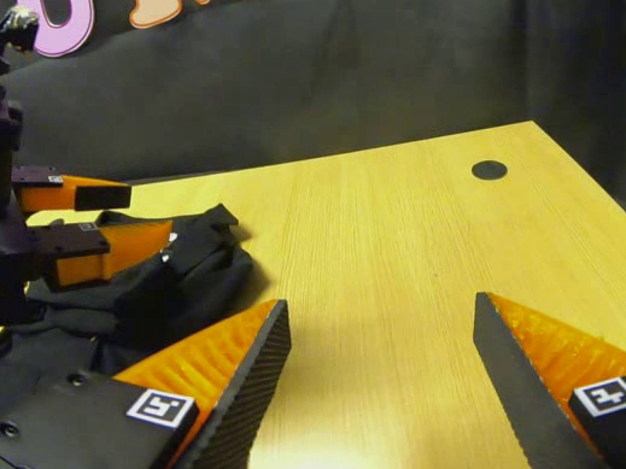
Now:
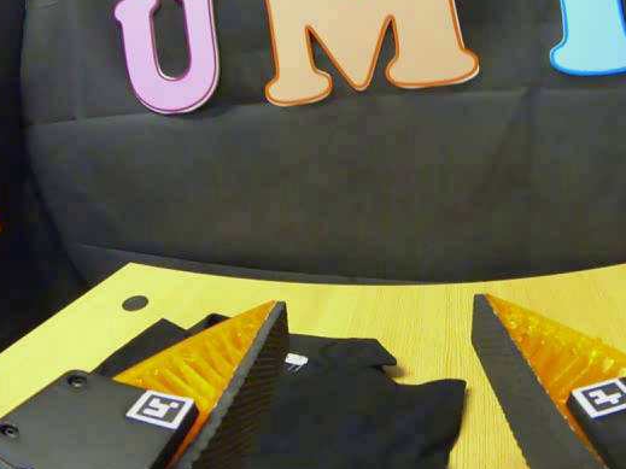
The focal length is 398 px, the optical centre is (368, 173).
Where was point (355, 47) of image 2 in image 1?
out of view
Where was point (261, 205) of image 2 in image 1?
[142, 118]
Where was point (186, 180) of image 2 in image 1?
[82, 110]
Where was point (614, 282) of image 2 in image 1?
[449, 148]
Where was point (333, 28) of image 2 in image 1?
out of view
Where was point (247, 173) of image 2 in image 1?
[127, 92]
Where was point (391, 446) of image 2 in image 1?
[228, 277]
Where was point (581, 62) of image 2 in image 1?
out of view
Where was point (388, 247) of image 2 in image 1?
[249, 136]
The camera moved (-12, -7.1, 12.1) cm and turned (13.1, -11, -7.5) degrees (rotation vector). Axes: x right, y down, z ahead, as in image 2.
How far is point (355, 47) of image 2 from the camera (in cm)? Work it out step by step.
Same point in image 1: out of view, so can't triangulate
Estimated depth ≈ 60.0 cm
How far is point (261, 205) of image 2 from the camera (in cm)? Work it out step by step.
Same point in image 1: (142, 118)
Lens distortion: too large to triangulate
Estimated depth ≈ 71.1 cm
